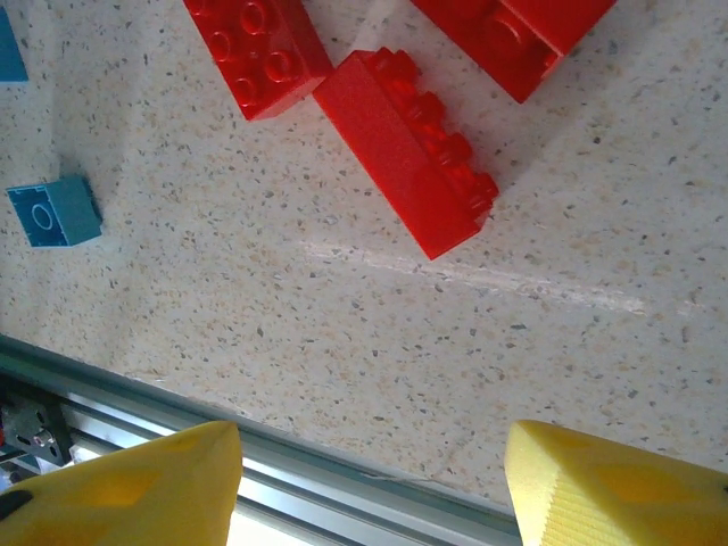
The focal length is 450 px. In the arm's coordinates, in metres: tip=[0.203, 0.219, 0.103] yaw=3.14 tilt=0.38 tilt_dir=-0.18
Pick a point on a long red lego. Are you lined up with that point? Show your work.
Long red lego: pixel (388, 122)
Where the gripper would land: (460, 278)
Gap right in the image ≈ -0.018 m
Gap up in the image ≈ 0.060 m
Image right, in the arm's axes = (cos(yaw), sin(yaw)) = (cos(3.14), sin(3.14)) = (-1.000, 0.002)
Image up, in the arm's axes = (-sin(yaw), cos(yaw)) = (-0.002, -1.000)
Move = gap right × image right + gap up × image up = -0.018 × (-1.000, 0.002) + 0.060 × (-0.002, -1.000) = (0.018, -0.060) m
Target = tip + move = (0.203, 0.219) + (0.018, -0.060) = (0.221, 0.159) m
Distance to move = √(0.018² + (-0.060)²) = 0.063 m
Lined up (within 0.02 m)? 0.063 ≥ 0.02, so no
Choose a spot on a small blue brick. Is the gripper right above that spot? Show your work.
Small blue brick: pixel (59, 215)
Where the gripper would land: (460, 278)
Gap right in the image ≈ -0.190 m
Gap up in the image ≈ 0.016 m
Image right, in the arm's axes = (cos(yaw), sin(yaw)) = (cos(3.14), sin(3.14)) = (-1.000, 0.002)
Image up, in the arm's axes = (-sin(yaw), cos(yaw)) = (-0.002, -1.000)
Move = gap right × image right + gap up × image up = -0.190 × (-1.000, 0.002) + 0.016 × (-0.002, -1.000) = (0.190, -0.016) m
Target = tip + move = (0.203, 0.219) + (0.190, -0.016) = (0.393, 0.203) m
Distance to move = √(0.190² + (-0.016)²) = 0.191 m
Lined up (within 0.02 m)? 0.191 ≥ 0.02, so no
